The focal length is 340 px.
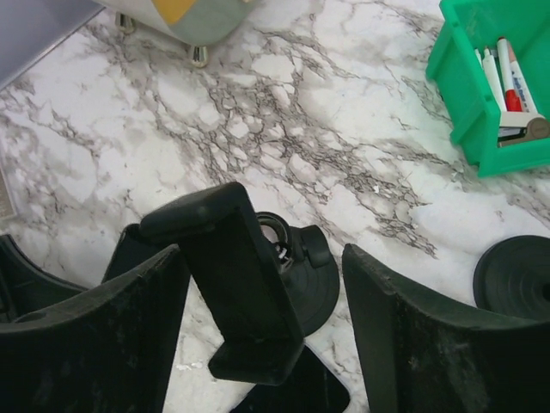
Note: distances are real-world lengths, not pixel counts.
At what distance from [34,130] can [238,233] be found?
1.421ft

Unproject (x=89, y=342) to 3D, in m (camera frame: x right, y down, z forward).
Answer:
(-0.040, 0.028, 0.071)

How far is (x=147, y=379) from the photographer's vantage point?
0.333 feet

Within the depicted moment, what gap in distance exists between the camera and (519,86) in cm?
37.6

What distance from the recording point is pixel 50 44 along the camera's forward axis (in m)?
0.474

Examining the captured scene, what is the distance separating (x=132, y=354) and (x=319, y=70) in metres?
0.400

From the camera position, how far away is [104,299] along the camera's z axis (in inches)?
3.33

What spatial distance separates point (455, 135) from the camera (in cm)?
36.1

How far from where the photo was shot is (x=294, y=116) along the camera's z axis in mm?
399

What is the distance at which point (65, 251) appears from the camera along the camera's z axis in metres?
0.366

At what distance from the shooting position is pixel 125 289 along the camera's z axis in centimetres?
9.3

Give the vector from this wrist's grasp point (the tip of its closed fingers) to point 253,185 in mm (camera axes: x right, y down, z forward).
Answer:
(-21, -46, 226)

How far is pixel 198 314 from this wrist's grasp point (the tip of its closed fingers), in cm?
21.7

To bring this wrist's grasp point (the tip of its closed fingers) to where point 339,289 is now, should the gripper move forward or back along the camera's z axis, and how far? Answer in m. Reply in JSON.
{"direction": "forward", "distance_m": 0.174}

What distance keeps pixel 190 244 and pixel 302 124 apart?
29.9cm

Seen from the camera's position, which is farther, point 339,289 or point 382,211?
point 382,211

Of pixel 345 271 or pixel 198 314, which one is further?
pixel 198 314

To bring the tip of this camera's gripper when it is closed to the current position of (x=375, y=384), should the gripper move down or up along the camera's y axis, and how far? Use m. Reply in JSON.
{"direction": "down", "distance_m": 0.034}

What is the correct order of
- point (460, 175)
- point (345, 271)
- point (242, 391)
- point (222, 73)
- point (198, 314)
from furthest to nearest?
point (222, 73) → point (460, 175) → point (198, 314) → point (242, 391) → point (345, 271)

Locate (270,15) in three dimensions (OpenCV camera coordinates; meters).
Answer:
(-0.010, -0.261, 0.453)

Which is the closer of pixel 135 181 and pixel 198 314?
pixel 198 314

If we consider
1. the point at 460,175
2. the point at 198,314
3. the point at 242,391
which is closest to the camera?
the point at 242,391

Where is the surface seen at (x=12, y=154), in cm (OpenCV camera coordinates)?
(-32.7, -6.7, 41.0)

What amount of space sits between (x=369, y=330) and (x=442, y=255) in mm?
265

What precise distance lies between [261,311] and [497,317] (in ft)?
0.261

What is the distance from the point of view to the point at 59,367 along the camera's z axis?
0.062 meters

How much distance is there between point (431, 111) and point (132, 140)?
1.167 ft
